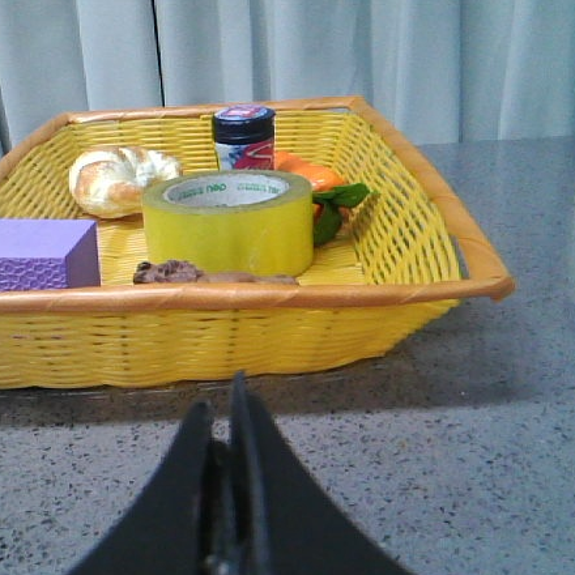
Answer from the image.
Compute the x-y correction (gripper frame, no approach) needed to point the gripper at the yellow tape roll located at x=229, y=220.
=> Right 0.004 metres and down 0.030 metres.
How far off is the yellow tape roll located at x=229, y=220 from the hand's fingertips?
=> Approximately 0.258 metres.
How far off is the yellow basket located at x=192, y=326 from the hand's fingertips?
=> Approximately 0.147 metres.
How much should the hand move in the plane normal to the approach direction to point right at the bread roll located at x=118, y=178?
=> Left 0.081 metres and down 0.036 metres.
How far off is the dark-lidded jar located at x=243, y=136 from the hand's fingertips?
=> Approximately 0.387 metres.
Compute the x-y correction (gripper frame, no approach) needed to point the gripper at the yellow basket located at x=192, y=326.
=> Left 0.013 metres and down 0.042 metres.
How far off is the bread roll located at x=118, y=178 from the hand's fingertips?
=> Approximately 0.405 metres.
